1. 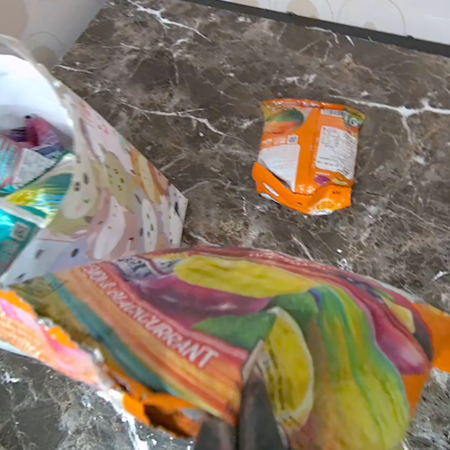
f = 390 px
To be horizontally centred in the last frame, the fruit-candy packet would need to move left.
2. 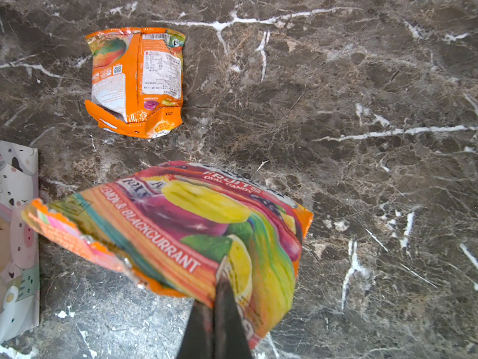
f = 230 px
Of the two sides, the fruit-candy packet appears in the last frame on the left.
